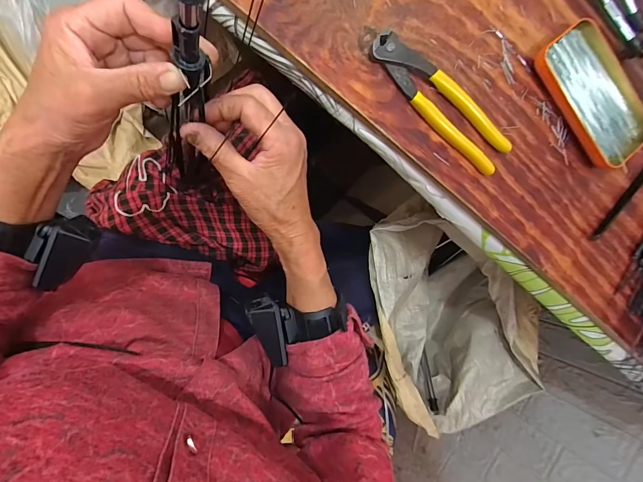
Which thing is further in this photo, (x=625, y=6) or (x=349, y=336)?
(x=625, y=6)

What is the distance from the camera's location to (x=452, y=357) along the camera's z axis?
682 millimetres

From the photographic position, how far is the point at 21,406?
16.9 centimetres

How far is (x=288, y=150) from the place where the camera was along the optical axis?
0.871 feet

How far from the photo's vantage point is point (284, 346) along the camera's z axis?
342mm

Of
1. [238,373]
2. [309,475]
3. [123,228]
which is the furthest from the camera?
[123,228]

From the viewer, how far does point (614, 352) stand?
0.429 m

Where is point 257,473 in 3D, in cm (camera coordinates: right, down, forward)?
(-4.3, 15.0, 22.9)

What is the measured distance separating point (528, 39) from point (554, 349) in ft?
2.364

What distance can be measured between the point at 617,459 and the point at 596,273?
0.468 m

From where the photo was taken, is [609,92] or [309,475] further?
[609,92]

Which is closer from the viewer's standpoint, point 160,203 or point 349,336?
point 349,336

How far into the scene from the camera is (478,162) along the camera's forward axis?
0.339 meters

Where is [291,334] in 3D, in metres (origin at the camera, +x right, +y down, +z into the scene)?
(-0.031, 0.090, 0.338)

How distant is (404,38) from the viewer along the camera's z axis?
319 millimetres

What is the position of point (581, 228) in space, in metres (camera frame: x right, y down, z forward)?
(0.273, -0.015, 0.383)

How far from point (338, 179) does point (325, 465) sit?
84.3 cm

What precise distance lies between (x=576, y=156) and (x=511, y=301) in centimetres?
30.0

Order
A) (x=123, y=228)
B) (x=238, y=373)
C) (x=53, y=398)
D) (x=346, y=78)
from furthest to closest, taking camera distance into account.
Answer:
(x=123, y=228), (x=238, y=373), (x=346, y=78), (x=53, y=398)

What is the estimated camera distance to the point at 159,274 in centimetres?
39.5

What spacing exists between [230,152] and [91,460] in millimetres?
206

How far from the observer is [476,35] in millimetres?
337

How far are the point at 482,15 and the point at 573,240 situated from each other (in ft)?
0.816
